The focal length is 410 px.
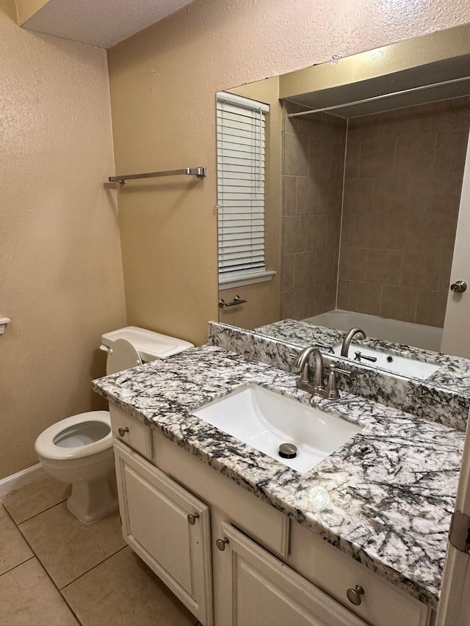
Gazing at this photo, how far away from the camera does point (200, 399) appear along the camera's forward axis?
1312 millimetres

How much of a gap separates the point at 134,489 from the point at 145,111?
163 cm

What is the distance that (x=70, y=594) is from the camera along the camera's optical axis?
1.57 m

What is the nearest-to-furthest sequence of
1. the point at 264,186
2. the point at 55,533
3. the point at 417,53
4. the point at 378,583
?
the point at 378,583, the point at 417,53, the point at 264,186, the point at 55,533

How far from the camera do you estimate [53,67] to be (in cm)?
188

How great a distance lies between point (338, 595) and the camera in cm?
84

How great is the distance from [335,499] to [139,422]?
0.70m

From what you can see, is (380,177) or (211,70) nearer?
(380,177)

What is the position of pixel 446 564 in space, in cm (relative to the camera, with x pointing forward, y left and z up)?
(50, -26, -31)

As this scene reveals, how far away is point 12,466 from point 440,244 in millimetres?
2200

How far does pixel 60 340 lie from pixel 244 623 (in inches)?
62.1

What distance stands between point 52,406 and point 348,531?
186cm

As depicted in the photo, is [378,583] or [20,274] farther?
[20,274]

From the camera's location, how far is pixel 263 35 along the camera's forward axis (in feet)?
4.58

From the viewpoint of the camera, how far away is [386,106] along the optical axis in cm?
119

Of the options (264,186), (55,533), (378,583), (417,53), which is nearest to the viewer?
(378,583)

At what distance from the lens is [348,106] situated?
126cm

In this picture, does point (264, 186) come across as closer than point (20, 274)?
Yes

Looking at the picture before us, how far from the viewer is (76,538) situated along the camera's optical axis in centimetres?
182

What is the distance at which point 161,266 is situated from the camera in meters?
2.04

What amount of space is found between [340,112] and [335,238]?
390mm

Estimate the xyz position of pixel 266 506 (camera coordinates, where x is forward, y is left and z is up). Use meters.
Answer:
(0.94, -0.07, -0.45)

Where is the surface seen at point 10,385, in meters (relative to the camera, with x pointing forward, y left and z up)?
(2.02, 1.11, -0.36)
